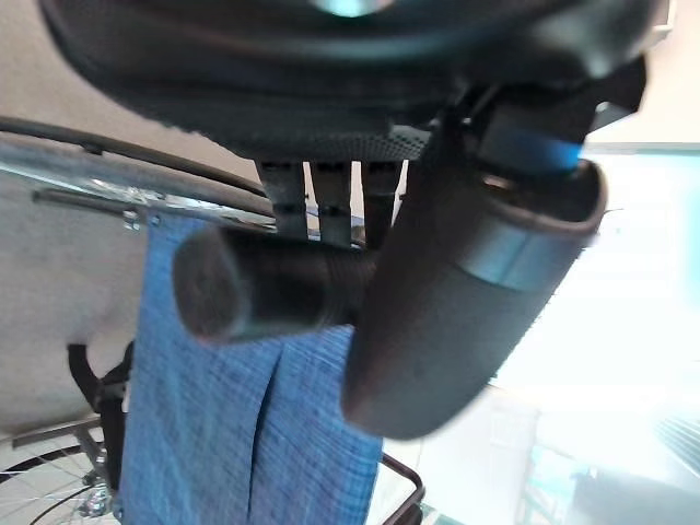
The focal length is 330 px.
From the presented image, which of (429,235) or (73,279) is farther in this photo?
(73,279)

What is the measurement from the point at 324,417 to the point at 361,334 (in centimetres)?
20.8

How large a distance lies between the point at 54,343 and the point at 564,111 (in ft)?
2.87

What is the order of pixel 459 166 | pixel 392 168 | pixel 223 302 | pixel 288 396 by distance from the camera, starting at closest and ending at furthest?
pixel 459 166 < pixel 223 302 < pixel 392 168 < pixel 288 396

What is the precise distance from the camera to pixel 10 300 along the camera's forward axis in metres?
0.57

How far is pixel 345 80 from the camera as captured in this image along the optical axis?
4.8cm

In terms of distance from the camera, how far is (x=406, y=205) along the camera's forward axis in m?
0.06

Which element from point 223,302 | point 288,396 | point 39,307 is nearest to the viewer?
point 223,302

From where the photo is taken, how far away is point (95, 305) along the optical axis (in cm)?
68.0

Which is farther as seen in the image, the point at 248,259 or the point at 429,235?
the point at 248,259

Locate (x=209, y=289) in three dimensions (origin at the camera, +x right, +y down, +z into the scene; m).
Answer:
(-0.034, 0.003, 0.072)

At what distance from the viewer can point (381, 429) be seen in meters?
0.07

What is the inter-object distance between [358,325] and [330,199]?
87 millimetres

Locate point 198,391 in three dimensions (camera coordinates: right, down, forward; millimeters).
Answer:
(-169, 117, 336)

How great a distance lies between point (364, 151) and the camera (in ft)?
0.26

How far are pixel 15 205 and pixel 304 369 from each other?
0.65 m

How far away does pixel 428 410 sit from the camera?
6.4 cm

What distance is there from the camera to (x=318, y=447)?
246mm

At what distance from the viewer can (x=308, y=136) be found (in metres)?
0.07

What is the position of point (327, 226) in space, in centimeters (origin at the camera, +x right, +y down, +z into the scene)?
(-1.7, -2.2, 14.8)

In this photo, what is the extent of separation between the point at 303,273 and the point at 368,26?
0.167ft

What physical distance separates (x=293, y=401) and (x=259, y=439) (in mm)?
52

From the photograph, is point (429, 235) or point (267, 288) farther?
point (267, 288)
